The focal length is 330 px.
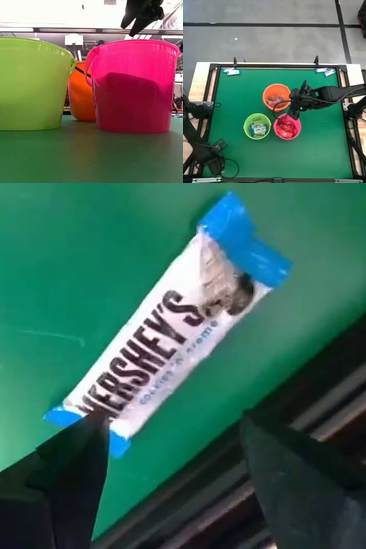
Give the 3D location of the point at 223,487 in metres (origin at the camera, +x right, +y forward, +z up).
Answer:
(0.018, 0.151, -0.055)

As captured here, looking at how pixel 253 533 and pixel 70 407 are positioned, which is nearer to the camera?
pixel 70 407

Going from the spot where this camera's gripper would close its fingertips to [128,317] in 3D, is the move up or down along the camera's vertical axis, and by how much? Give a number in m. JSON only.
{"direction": "up", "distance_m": 0.036}

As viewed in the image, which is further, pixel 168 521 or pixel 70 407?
pixel 168 521

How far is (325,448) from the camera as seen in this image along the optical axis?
0.080 metres

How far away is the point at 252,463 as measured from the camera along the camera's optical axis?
0.323 ft

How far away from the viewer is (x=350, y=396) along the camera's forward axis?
140 mm

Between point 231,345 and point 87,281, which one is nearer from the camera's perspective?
point 87,281

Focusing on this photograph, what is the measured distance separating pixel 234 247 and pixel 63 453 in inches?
2.95

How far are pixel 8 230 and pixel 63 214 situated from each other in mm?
16

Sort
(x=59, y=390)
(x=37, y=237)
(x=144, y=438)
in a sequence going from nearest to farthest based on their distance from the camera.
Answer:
(x=37, y=237) → (x=59, y=390) → (x=144, y=438)

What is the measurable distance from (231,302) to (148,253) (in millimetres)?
31

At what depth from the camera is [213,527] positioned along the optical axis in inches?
6.44

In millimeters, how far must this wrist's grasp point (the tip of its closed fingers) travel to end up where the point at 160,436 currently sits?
40

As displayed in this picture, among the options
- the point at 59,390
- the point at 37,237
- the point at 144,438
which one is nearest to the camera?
the point at 37,237

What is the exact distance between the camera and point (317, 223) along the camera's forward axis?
115mm

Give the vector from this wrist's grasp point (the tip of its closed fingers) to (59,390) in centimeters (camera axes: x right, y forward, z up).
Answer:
(-4.5, 0.8, 1.1)

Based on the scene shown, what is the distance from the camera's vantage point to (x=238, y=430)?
0.148 meters

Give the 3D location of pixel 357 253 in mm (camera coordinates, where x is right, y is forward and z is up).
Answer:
(62, 126, 41)

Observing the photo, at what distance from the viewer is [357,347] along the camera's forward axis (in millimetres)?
136

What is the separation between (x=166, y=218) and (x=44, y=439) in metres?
0.095

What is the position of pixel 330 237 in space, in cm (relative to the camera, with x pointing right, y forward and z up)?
(5.0, 11.9, 4.4)

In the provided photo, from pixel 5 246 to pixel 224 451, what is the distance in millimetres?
116

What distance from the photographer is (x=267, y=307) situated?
0.412 ft

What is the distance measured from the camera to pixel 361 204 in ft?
0.377

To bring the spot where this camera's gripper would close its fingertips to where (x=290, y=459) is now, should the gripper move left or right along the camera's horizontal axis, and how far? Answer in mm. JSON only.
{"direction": "right", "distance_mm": 26}

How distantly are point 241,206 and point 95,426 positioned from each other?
2.92 inches
